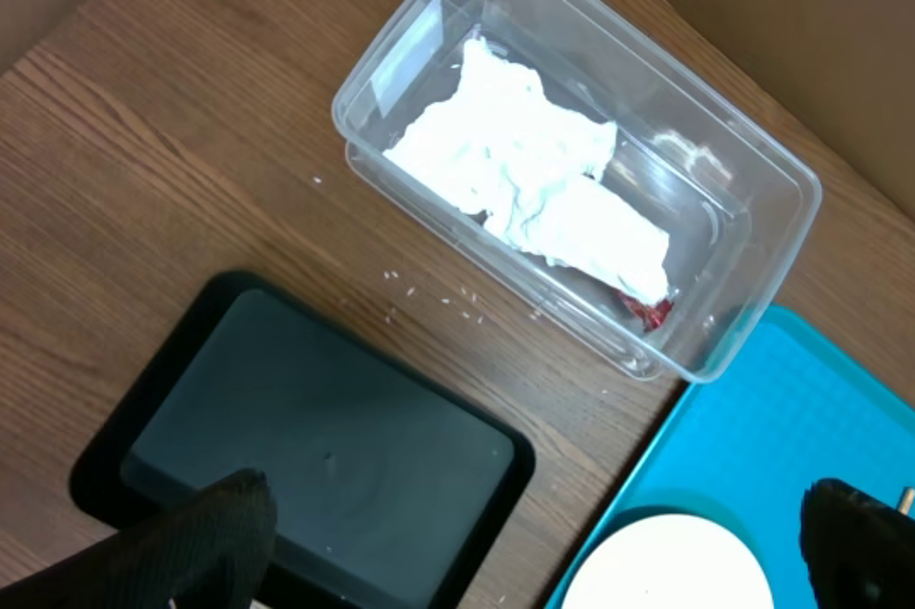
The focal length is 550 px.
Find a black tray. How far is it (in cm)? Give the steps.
Pixel: (264, 393)
Opposite edges: (140, 375), (473, 573)
Apparent size = √((473 − 140)² + (573 − 375)²) = 387 px
Real size ≈ 28.8 cm
Distance from the camera = focal length × real size ÷ apparent size = 550 × 28.8 ÷ 387 = 40.9 cm
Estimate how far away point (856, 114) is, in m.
0.488
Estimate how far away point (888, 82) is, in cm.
44.1
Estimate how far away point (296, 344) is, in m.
0.423
